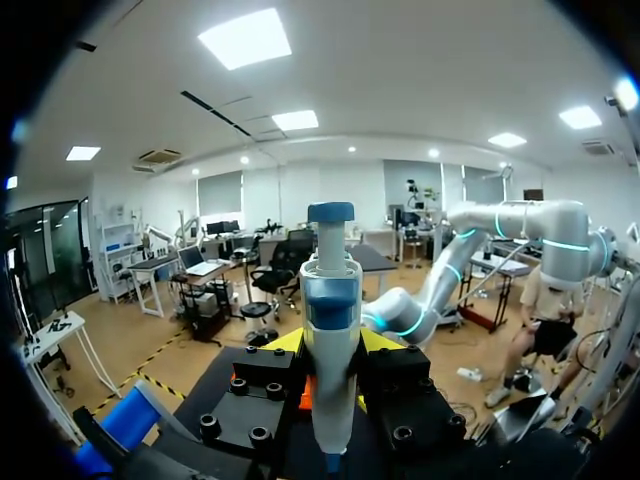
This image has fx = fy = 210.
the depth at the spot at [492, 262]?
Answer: Approx. 1.79 m.
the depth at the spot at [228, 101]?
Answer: Approx. 1.76 m.
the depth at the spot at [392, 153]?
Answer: Approx. 4.29 m.
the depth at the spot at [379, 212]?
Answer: Approx. 5.13 m.
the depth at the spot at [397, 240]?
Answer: Approx. 5.03 m.
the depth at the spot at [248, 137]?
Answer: Approx. 3.08 m.
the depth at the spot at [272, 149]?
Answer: Approx. 3.72 m.
